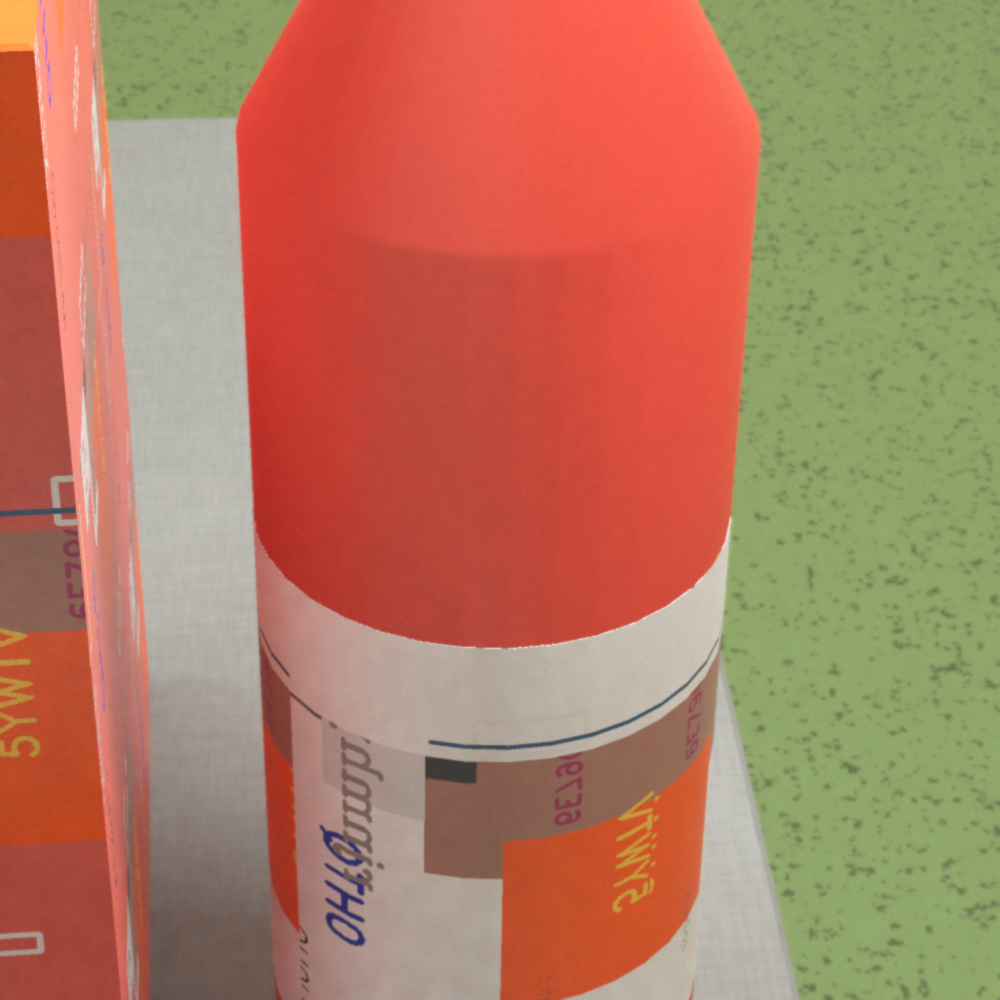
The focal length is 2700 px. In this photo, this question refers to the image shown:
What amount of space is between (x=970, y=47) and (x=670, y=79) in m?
2.281

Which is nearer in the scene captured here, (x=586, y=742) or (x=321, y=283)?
(x=321, y=283)

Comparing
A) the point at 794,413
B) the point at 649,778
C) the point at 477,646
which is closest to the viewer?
the point at 477,646

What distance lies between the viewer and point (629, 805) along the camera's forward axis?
49.4 centimetres

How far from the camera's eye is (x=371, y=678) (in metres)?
0.473

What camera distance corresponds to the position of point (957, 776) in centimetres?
174.9

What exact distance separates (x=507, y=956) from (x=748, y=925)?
13.7 centimetres

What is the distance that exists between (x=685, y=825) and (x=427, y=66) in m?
0.169

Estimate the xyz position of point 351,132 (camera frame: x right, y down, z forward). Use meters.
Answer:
(-0.023, -0.058, 0.423)

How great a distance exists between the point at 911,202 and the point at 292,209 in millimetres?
1998

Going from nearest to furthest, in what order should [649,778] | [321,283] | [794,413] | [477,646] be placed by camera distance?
[321,283]
[477,646]
[649,778]
[794,413]

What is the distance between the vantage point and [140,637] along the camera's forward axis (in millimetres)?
654

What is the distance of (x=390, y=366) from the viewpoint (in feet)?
1.424

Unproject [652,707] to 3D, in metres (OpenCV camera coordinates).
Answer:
(0.027, 0.037, 0.485)

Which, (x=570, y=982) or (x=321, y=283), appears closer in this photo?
(x=321, y=283)

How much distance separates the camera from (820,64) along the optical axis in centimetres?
260.0

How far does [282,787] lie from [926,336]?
1.736 metres

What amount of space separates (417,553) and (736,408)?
6.4 centimetres

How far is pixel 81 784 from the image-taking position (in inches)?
17.83

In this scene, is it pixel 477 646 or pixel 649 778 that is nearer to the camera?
pixel 477 646

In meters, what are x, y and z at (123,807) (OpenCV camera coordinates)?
(-0.073, 0.060, 0.526)

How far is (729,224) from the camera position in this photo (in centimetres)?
44.0

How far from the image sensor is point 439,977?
1.671 feet
